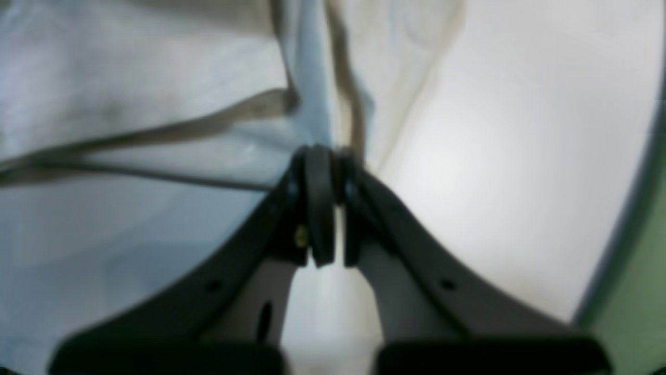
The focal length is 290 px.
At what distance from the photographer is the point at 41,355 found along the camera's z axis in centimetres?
13.0

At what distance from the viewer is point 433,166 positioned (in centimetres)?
12.9

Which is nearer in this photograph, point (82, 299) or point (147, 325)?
point (147, 325)

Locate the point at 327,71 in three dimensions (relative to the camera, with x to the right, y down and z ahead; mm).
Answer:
(-2, -42, 103)

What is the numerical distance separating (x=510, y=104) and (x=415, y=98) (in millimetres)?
44

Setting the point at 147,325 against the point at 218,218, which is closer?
the point at 147,325

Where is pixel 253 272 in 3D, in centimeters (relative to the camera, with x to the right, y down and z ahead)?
(-1.8, 1.9, 6.3)

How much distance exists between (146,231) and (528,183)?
0.578ft

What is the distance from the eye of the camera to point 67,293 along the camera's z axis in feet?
0.403

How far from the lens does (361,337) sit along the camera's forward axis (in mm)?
153

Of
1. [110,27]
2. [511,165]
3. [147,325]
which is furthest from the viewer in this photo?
[511,165]

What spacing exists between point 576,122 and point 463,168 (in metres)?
0.058

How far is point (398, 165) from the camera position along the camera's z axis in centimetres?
12.6

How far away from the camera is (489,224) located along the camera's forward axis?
0.142 m

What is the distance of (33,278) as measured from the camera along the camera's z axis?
0.119 m

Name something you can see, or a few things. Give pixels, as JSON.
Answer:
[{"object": "t-shirt", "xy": [130, 78]}]

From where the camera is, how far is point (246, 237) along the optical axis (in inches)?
2.92

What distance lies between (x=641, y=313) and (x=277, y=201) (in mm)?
244
